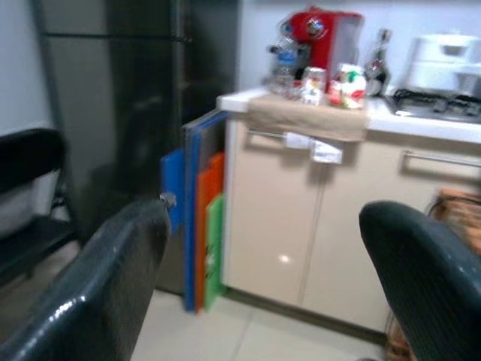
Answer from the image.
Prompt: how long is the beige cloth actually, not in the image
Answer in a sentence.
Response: The object referred to as the beige cloth is roughly 12.5 in long.

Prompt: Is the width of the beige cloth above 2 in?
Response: yep

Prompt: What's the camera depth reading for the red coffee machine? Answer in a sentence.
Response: The red coffee machine has a depth from the camera of 40.1 in.

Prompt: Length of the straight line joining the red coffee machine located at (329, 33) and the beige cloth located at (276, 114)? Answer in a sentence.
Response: The 3D distance between the red coffee machine located at (329, 33) and the beige cloth located at (276, 114) comes to 15.9 in.

